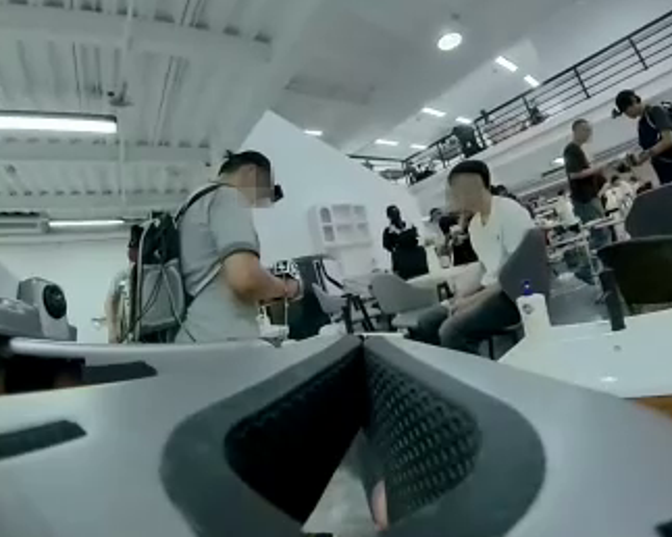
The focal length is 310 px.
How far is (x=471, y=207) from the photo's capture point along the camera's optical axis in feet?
4.804

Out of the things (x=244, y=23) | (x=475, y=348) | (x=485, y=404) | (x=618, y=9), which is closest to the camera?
(x=485, y=404)

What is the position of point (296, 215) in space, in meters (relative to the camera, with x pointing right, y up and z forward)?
(-0.536, 0.695, 4.169)

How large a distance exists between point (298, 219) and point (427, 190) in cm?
304.0

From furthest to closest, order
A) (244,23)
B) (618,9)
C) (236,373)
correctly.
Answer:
(618,9)
(244,23)
(236,373)

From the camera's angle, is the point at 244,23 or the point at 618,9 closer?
the point at 244,23

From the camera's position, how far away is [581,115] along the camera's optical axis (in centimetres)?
403.2

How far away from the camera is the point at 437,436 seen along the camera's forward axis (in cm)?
7.5

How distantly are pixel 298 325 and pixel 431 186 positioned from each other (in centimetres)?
432.1

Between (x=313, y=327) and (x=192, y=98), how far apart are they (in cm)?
231.8

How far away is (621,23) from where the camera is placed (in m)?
2.914

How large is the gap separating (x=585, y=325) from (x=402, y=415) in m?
1.058

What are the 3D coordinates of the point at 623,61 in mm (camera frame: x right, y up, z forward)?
(4763, 3147, 3161)

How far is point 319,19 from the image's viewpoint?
153.0cm

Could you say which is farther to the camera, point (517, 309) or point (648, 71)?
point (648, 71)

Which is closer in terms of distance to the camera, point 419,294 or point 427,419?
point 427,419

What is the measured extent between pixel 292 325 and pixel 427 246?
4.444 feet

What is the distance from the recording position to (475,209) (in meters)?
1.458

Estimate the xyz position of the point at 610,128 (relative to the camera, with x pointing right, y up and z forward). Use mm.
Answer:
(4643, 2125, 3761)

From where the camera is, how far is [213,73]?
2176 millimetres

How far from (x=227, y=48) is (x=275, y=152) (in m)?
2.399

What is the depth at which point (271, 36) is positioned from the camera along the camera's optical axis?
1.835 m

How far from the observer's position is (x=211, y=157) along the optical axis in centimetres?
343.8
